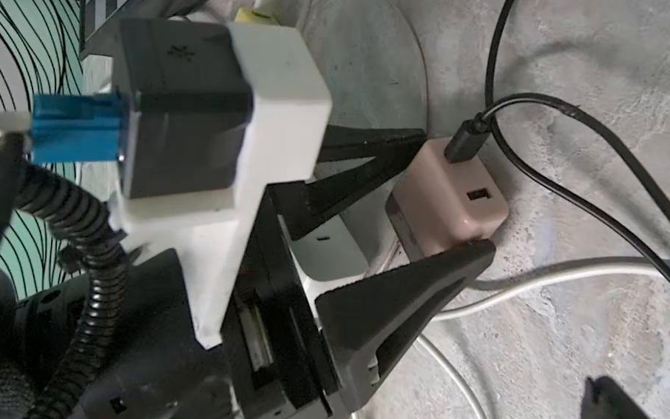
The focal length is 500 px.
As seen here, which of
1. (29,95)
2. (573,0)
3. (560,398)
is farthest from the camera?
(29,95)

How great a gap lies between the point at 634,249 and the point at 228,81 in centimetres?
14.5

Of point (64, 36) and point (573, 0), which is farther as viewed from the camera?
point (64, 36)

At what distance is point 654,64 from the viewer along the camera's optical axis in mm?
155

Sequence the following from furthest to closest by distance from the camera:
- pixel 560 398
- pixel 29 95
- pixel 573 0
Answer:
pixel 29 95 → pixel 560 398 → pixel 573 0

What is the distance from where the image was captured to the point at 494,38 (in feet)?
0.661

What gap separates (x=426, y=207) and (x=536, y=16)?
86 mm

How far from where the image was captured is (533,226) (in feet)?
0.651

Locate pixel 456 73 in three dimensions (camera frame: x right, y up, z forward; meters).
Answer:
(0.058, 0.059, 0.221)

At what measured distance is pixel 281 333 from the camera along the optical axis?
0.188 meters

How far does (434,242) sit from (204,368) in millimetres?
95

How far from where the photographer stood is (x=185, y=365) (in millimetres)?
193

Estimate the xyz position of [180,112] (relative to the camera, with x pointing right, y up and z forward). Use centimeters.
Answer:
(-3.5, 2.2, 12.1)

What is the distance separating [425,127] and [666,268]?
0.118 metres

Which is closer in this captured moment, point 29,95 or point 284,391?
point 284,391

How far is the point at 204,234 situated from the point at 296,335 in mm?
51

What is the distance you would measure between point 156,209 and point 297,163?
0.038 metres

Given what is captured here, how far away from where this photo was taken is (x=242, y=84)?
5.07 inches

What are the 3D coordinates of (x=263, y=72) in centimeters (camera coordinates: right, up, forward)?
(-1.8, 3.5, 13.3)

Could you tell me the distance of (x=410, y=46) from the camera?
9.56 inches

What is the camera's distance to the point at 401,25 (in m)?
0.245

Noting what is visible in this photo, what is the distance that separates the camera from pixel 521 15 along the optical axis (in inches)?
7.54

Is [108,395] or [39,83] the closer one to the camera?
[108,395]
